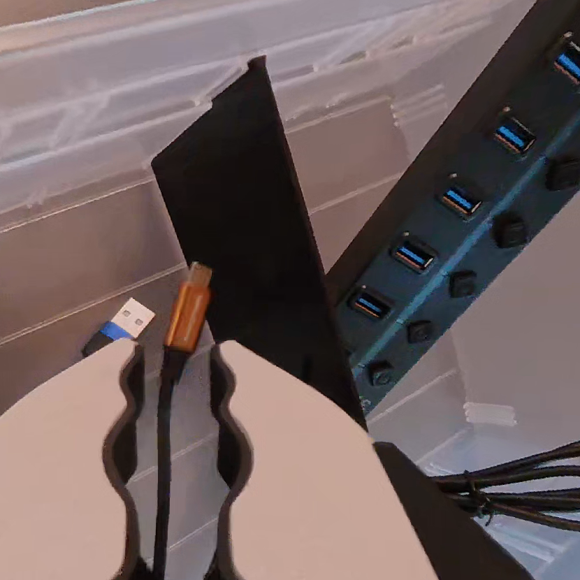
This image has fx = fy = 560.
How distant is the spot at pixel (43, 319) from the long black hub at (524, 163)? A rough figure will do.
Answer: 166 mm
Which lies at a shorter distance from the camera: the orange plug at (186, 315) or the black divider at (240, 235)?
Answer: the orange plug
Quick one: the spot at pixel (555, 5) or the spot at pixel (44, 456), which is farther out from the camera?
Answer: the spot at pixel (555, 5)
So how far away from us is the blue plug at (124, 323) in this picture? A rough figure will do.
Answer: 197 mm
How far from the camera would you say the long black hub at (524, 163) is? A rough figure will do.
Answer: 207 mm
